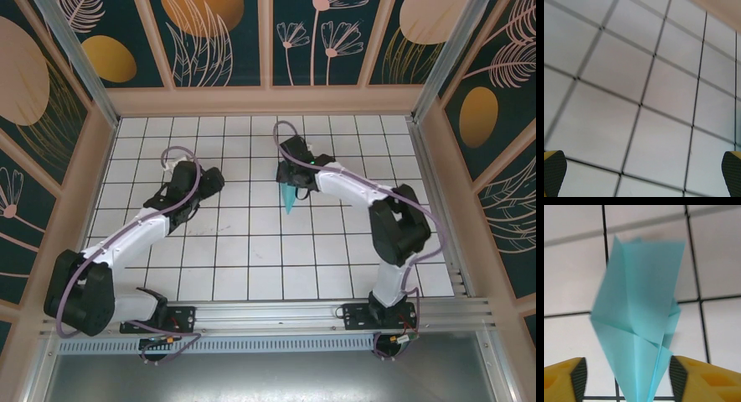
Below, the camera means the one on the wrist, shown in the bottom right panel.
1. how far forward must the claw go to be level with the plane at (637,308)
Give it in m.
0.098
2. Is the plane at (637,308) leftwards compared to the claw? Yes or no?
No.
